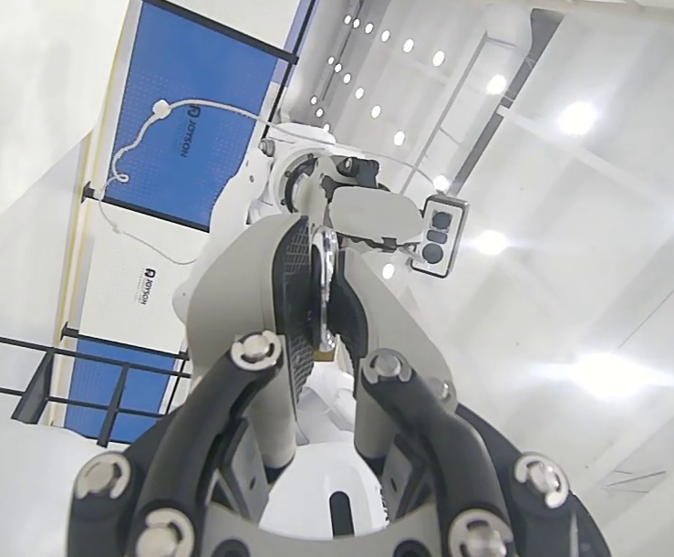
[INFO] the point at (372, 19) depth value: 1216.8 centimeters
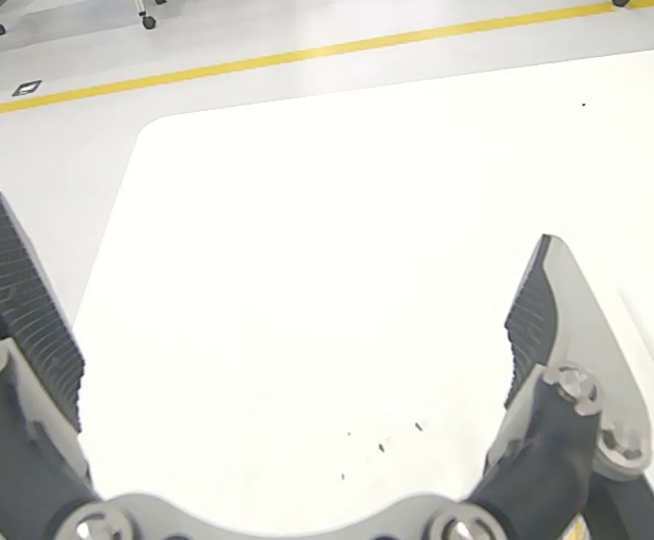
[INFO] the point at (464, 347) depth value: 31.4 centimeters
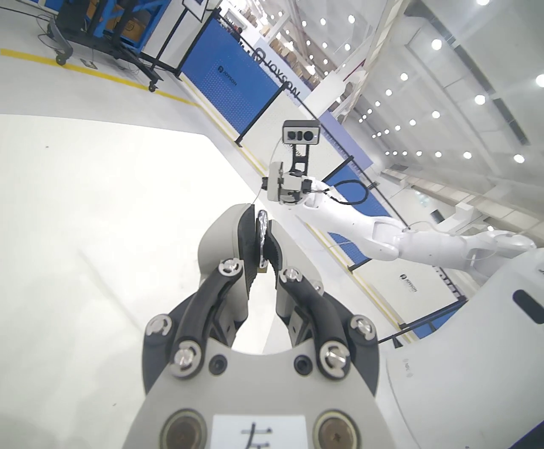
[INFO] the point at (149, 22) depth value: 229.7 centimeters
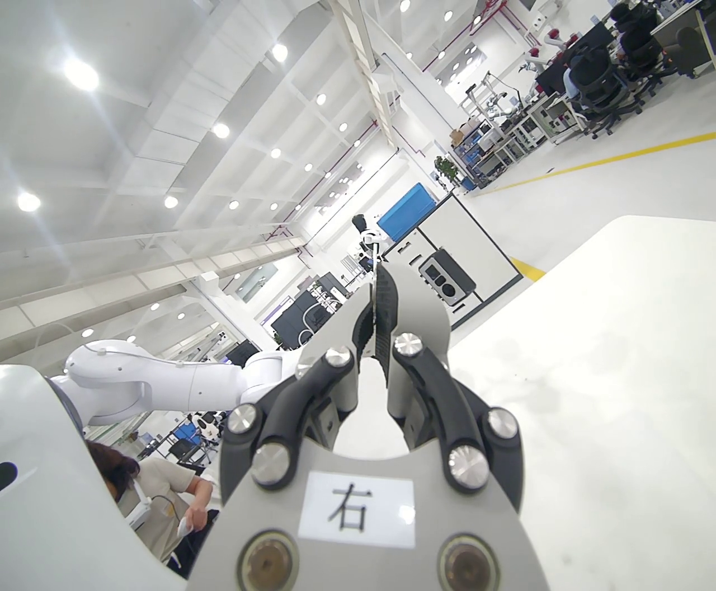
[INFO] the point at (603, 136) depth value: 306.7 centimeters
